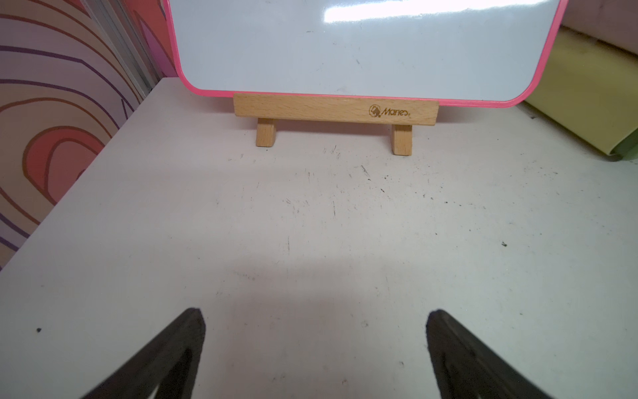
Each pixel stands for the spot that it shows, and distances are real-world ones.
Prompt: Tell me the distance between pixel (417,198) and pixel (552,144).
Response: Around 18.2cm.

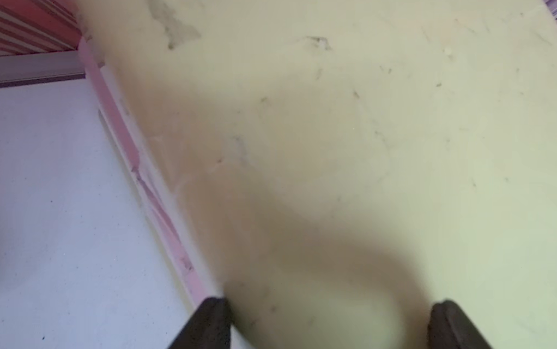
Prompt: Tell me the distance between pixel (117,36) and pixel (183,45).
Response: Around 1.6cm.

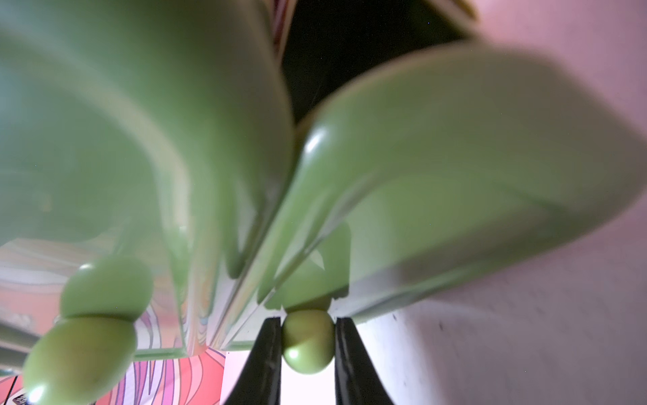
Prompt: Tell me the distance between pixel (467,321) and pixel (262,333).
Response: Around 7.1cm.

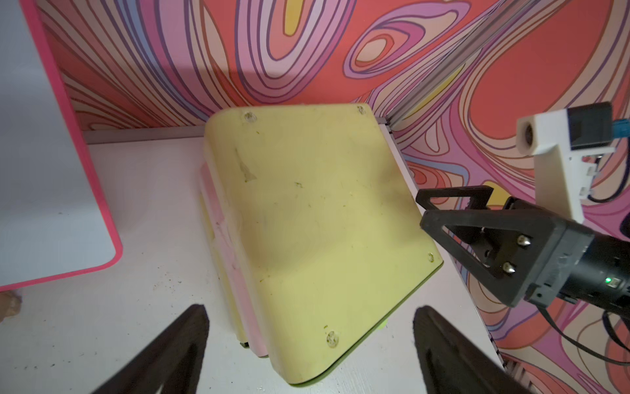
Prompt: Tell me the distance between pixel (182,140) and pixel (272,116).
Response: Around 27.0cm.

